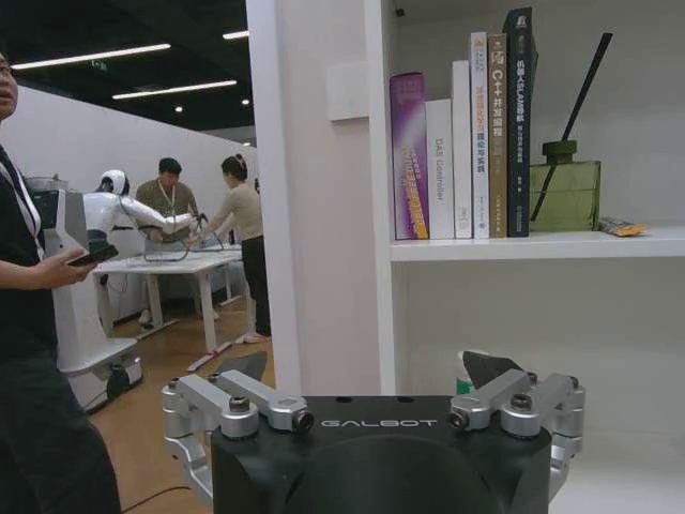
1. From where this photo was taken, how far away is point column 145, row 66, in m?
roughly 6.021 meters
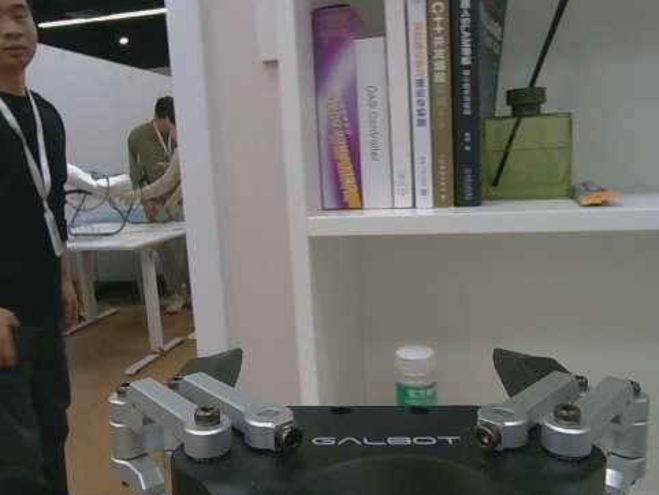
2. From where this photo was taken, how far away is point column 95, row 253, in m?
roughly 4.465 meters
